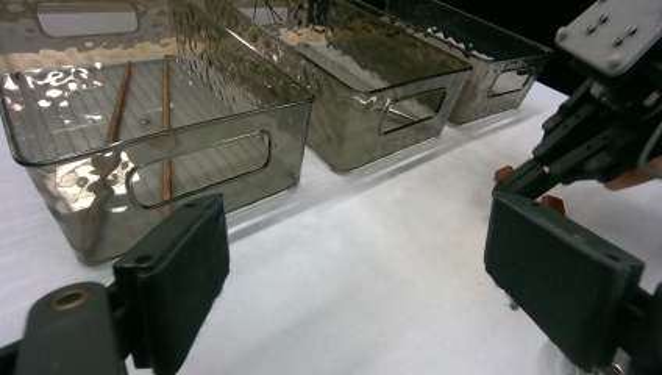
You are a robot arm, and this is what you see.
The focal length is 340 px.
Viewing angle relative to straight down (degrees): 49°
